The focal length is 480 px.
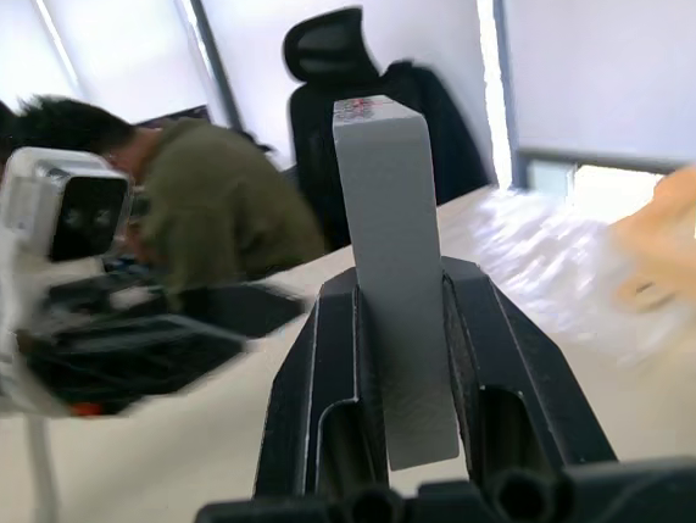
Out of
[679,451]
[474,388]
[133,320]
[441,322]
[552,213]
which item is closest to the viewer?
[474,388]

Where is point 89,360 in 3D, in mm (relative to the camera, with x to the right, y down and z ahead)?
(-101, 39, 189)

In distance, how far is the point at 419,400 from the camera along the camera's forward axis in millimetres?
94

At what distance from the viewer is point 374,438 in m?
0.068

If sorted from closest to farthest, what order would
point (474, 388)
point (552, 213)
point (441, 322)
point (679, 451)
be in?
point (474, 388) < point (441, 322) < point (679, 451) < point (552, 213)

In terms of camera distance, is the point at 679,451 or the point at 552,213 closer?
the point at 679,451

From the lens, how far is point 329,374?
0.069m

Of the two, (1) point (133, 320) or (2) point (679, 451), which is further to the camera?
(2) point (679, 451)

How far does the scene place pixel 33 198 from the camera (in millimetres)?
198

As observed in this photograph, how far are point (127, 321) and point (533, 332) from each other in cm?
16.8

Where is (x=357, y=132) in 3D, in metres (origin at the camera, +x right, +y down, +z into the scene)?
(0.002, -0.023, 0.083)

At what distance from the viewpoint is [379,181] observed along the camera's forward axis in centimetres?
8.4

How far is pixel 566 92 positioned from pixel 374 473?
968mm

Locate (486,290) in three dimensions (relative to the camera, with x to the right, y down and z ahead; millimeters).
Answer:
(25, 5, 84)

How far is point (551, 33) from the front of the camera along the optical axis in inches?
33.82

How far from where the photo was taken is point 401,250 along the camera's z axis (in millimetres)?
87

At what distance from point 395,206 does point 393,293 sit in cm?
1.6

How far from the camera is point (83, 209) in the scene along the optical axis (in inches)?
8.52

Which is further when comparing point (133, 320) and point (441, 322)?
point (133, 320)

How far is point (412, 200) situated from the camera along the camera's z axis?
0.085 meters

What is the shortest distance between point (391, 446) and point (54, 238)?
0.184 m

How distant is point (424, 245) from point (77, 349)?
6.33 inches

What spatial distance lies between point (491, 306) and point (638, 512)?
36 millimetres
